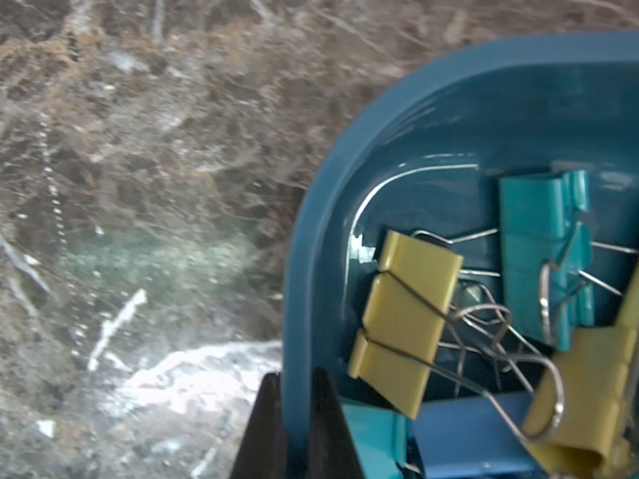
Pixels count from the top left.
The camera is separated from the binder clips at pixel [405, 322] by 0.110 meters.
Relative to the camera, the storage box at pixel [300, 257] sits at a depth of 0.070 meters.
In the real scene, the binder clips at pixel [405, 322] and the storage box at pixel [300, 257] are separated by 0.058 meters, point to point.
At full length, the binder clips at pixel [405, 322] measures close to 0.046 meters.
